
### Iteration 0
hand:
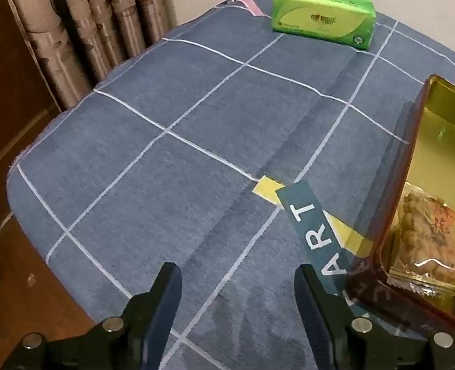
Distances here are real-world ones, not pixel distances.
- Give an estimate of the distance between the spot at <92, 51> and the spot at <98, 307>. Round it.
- 67 cm

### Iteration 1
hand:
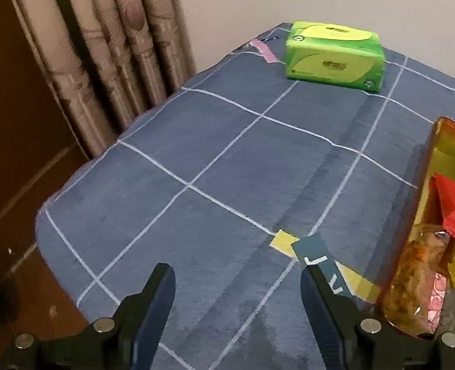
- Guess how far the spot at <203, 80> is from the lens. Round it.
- 40 cm
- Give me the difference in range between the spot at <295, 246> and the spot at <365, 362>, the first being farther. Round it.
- 16 cm

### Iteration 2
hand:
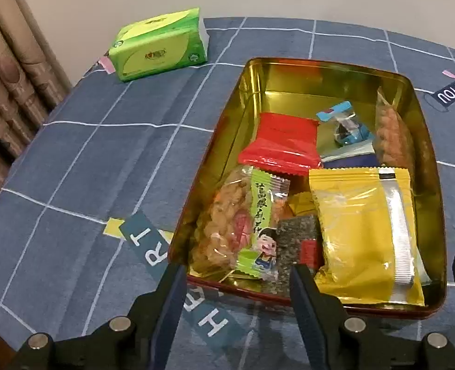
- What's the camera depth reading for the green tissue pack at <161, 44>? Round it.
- 35 cm
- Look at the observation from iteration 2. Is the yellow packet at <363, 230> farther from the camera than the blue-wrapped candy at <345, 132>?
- no
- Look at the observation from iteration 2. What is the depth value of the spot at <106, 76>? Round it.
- 42 cm
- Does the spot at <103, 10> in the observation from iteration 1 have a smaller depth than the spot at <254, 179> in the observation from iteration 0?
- no
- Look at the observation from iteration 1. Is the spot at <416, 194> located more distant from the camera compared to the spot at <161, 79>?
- no
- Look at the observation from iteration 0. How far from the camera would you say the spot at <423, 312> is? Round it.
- 13 cm
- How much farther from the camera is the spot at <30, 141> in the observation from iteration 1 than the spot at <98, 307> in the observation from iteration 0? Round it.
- 51 cm
